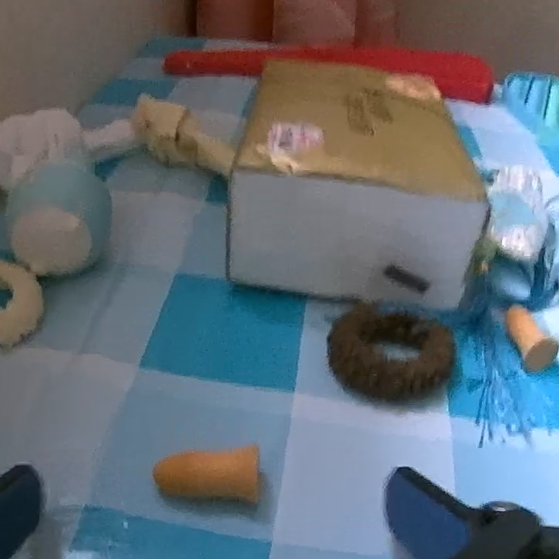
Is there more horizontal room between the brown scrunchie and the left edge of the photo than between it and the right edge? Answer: yes
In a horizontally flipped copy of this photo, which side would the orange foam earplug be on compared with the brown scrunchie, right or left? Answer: right
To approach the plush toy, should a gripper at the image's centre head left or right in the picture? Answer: left
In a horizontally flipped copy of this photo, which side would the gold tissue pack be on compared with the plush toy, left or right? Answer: left
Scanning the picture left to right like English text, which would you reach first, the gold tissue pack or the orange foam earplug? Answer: the orange foam earplug
